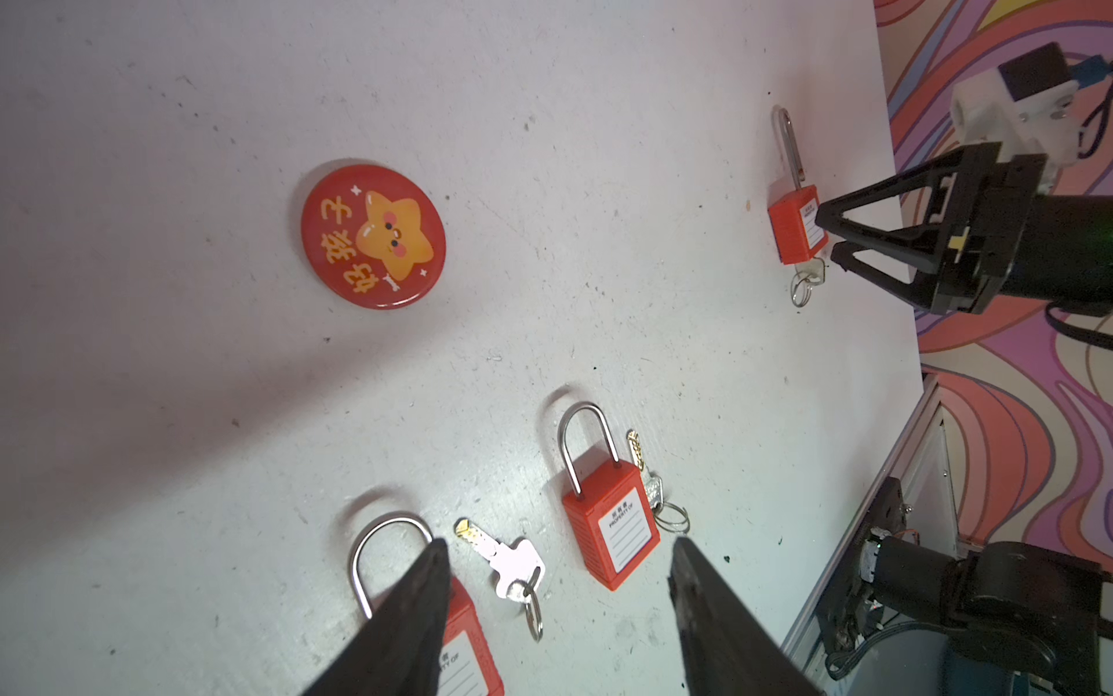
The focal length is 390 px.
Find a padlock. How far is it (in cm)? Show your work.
Position in the image: (616, 532)
Edges: (565, 508), (640, 480)
Span in the image = sqrt((640 - 565)**2 + (508 - 480)**2) = 80 px
Real span ~ 4.1 cm
Distance from the camera = focal length * real span / span in the image = 390 * 4.1 / 80 = 20.0 cm
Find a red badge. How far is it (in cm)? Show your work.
Position in the image: (373, 230)
Edges: (326, 284), (420, 190)
Span in the image = sqrt((420 - 326)**2 + (284 - 190)**2) = 133 px
Real span ~ 4.8 cm
Distance from the camera = focal length * real span / span in the image = 390 * 4.8 / 133 = 14.1 cm
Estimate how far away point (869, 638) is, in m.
0.37
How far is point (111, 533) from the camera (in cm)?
11.1
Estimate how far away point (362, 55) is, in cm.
14.6
